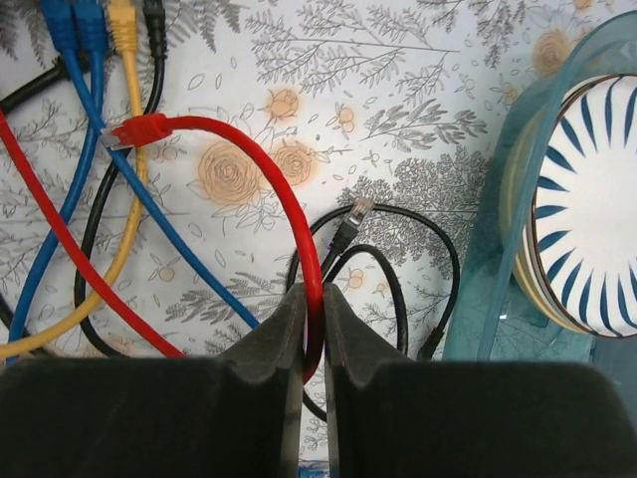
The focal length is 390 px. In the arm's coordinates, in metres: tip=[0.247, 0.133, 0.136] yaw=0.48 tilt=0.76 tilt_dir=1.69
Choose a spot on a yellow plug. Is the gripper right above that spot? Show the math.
Yellow plug: pixel (122, 20)
Where the gripper would land: (259, 242)
Gap right in the image ~ -0.074 m
Gap up in the image ~ 0.125 m
Image right, in the arm's axes = (cos(yaw), sin(yaw)) = (cos(0.48), sin(0.48)) = (0.887, 0.462)
Image up, in the arm's axes = (-sin(yaw), cos(yaw)) = (-0.462, 0.887)
Move = gap right * image right + gap up * image up = -0.074 * (0.887, 0.462) + 0.125 * (-0.462, 0.887) = (-0.123, 0.077) m
New position = tip + move = (0.247, 0.133) + (-0.123, 0.077) = (0.124, 0.210) m
Length of the move = sqrt((-0.123)**2 + 0.077**2) = 0.145 m
Lined up (within 0.02 m)? 0.145 >= 0.02, so no
